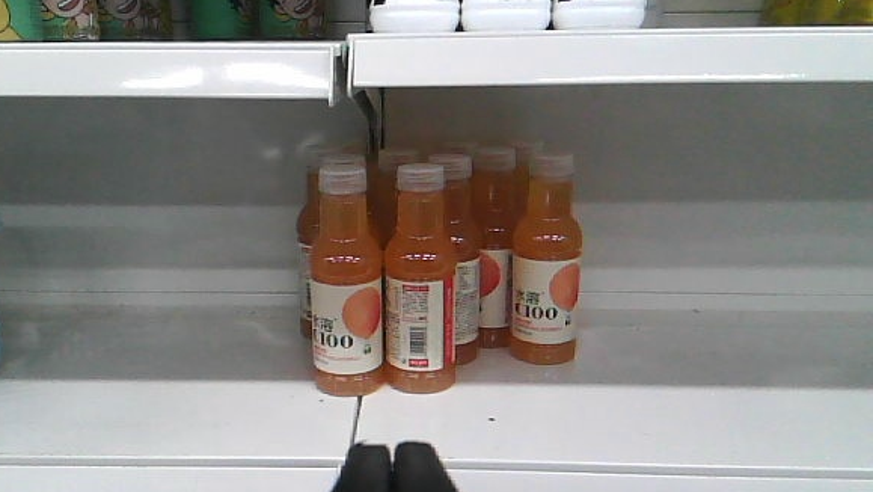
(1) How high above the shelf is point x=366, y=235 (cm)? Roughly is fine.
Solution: Its height is 14cm.
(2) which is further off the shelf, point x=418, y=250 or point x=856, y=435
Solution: Point x=418, y=250 is higher.
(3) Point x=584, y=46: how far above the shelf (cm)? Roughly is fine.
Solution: Its height is 29cm.
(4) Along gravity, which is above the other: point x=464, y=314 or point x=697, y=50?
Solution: Point x=697, y=50 is higher.
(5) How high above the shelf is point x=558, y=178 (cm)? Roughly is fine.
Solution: It's 17cm up.
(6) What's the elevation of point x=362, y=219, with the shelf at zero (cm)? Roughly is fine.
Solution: Its height is 15cm.
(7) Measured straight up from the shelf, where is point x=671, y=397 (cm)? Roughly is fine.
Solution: It's 0cm up.
